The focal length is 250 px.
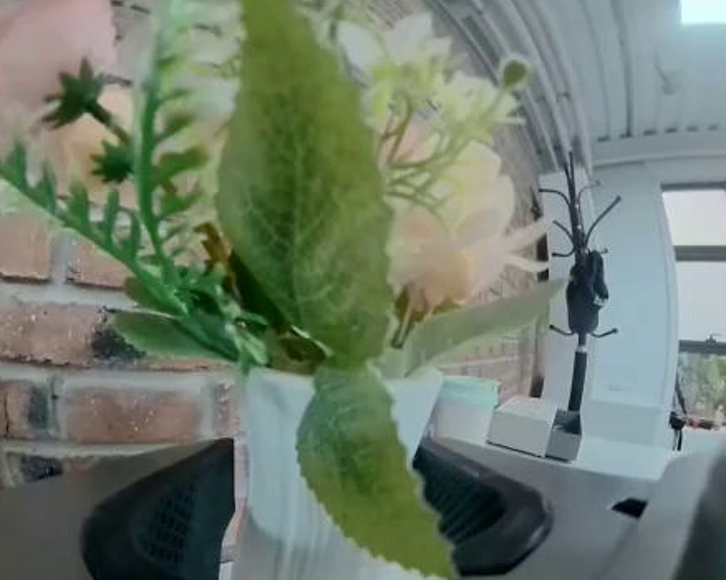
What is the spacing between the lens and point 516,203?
0.941 metres

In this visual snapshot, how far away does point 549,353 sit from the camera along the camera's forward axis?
112.7cm

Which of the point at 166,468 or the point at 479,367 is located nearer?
the point at 166,468

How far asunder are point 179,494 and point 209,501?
0.018 metres

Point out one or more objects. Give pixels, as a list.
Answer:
- flowers (302, 181)

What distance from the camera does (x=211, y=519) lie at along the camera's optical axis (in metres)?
0.049

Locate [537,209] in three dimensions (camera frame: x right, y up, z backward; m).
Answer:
(1.057, 0.501, -1.386)

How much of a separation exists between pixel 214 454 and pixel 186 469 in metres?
0.013

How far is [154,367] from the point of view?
5.55 inches

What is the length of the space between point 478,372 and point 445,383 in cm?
29.0

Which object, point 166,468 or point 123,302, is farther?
point 123,302

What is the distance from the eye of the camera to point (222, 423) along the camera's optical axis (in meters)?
0.172

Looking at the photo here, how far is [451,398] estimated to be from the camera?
0.314m

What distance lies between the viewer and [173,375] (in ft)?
0.492

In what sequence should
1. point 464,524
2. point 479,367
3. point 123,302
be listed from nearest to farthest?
point 464,524 < point 123,302 < point 479,367

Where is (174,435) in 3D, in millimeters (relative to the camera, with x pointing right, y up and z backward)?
(-146, -113, -142)

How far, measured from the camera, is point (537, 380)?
131.5 centimetres

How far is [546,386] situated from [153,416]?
1504mm
